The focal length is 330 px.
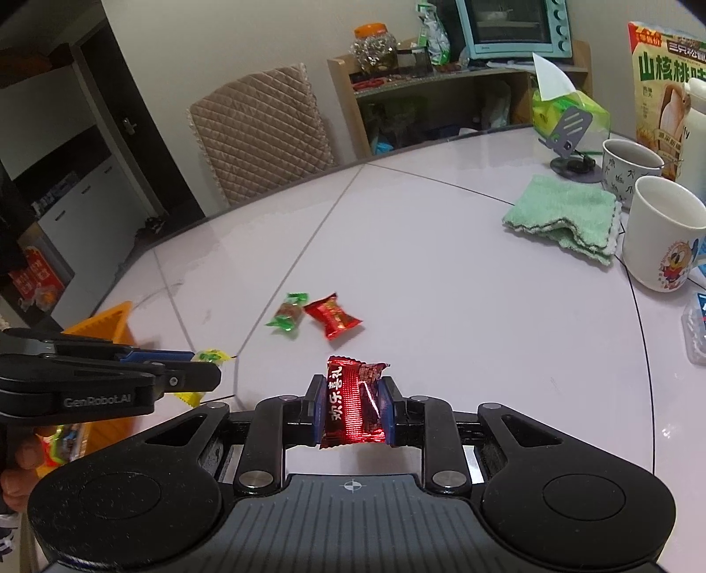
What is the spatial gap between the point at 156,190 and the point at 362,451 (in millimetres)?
3367

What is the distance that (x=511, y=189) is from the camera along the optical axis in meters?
0.37

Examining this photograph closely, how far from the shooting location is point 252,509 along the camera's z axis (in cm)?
4.8

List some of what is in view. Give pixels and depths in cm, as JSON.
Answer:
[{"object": "basket", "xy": [104, 329], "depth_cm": 31.9}, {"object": "dark red candy", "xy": [353, 403], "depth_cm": 13.2}]

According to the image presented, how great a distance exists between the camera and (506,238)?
31.8 centimetres

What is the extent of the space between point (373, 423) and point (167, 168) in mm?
3269

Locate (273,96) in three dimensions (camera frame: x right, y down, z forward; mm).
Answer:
(-263, -681, 901)

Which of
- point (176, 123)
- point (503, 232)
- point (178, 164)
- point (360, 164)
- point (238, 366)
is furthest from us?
point (178, 164)

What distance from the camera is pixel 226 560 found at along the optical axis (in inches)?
1.39

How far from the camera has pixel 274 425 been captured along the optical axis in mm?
77

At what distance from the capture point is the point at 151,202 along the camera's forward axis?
2660mm

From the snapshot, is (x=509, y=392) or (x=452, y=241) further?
(x=452, y=241)

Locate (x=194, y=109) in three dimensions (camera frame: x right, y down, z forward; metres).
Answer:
(-0.539, -0.660, 0.878)

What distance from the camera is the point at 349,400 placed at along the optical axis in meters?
0.13

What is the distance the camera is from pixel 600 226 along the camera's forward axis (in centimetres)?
25.6

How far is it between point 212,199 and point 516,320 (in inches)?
56.47

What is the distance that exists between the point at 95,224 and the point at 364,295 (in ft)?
8.75
